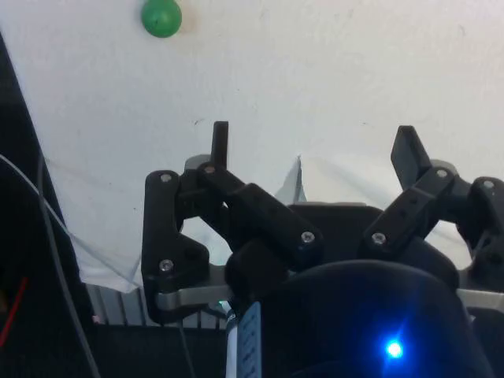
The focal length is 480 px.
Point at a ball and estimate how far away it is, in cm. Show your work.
Position in the image: (161, 17)
Edges: (141, 19), (182, 19)
Span in the image = 182 - 141 = 41 px
True span ≈ 4.3 cm
Distance from the camera = focal length * true span / span in the image = 480 * 4.3 / 41 = 50.3 cm
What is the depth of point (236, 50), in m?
0.575
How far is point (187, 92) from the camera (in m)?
0.618
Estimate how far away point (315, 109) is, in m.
0.635
